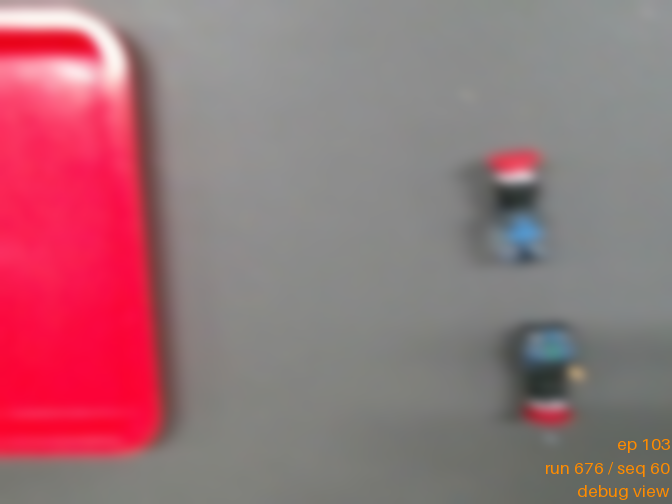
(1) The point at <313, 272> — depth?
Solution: Roughly 52.3cm.
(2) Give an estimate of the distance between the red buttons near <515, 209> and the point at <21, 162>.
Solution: Roughly 37.4cm.
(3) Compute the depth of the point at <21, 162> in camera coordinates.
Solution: Roughly 51.0cm.
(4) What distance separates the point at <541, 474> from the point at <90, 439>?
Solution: Roughly 38.1cm.
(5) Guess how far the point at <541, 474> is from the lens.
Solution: Roughly 54.7cm.
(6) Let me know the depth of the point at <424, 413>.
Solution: Roughly 54.1cm.
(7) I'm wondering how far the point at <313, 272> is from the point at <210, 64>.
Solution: Roughly 17.2cm.
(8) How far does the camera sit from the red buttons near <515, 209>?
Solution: Roughly 48.2cm.
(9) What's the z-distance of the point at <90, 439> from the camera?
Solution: Roughly 52.4cm.
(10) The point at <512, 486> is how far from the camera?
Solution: Roughly 54.9cm.
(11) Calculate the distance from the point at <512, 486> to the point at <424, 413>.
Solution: Roughly 10.4cm.
